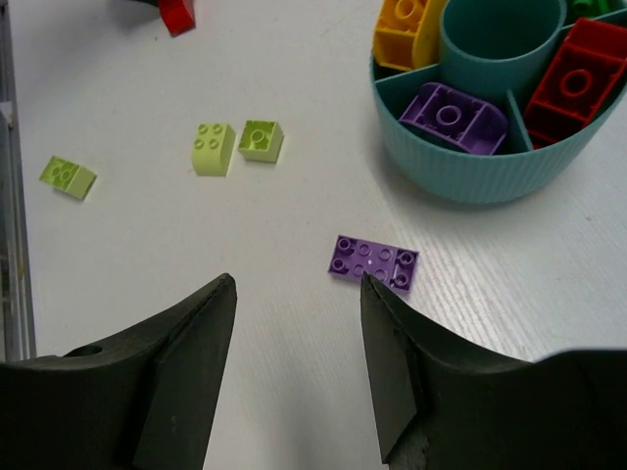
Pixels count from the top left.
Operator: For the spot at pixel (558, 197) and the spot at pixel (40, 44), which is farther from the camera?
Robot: the spot at pixel (40, 44)
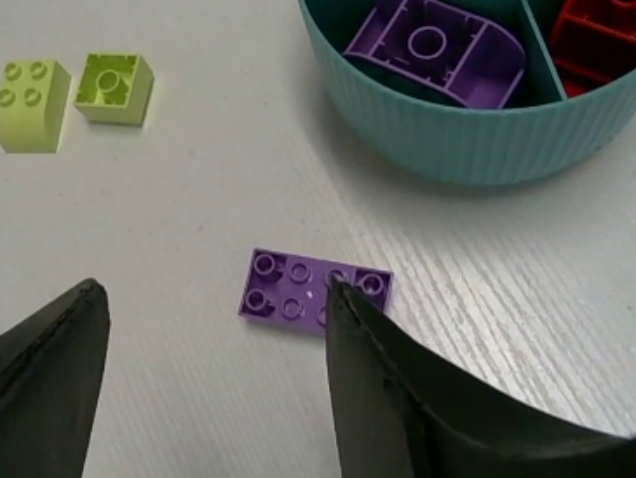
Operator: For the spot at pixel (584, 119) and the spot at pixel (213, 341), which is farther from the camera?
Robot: the spot at pixel (213, 341)
